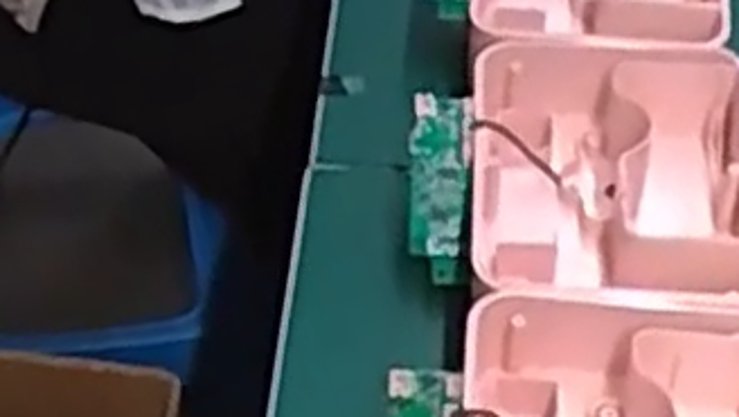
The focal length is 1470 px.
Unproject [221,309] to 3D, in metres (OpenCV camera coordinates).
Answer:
(-0.125, 0.086, 1.244)

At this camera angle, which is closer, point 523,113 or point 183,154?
point 523,113

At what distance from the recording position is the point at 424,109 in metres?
0.551

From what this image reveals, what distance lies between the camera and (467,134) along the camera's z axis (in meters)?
0.548

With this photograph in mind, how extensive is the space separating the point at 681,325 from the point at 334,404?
0.115 meters

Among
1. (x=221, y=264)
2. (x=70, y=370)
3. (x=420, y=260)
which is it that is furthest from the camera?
(x=221, y=264)

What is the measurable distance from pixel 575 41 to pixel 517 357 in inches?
5.72

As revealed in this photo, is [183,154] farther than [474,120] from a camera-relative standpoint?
Yes

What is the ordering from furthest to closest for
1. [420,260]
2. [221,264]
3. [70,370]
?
1. [221,264]
2. [70,370]
3. [420,260]

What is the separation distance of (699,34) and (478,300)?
164 millimetres

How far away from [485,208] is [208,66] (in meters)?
0.469

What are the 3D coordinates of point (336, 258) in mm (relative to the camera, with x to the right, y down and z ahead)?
(-13, 19, 565)

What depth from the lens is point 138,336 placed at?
4.198ft

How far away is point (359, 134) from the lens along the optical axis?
603mm

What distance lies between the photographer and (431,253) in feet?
1.766

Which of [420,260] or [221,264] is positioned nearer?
[420,260]

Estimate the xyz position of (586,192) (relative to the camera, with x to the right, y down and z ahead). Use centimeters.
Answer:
(8.0, -0.6, 56.4)

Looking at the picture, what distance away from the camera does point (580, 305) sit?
0.494 m

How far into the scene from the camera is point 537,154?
0.570m

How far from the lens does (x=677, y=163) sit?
0.594 meters

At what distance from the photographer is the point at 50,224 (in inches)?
57.90

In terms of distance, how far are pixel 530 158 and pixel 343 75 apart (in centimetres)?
10.4

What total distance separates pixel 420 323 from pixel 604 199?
0.085 metres
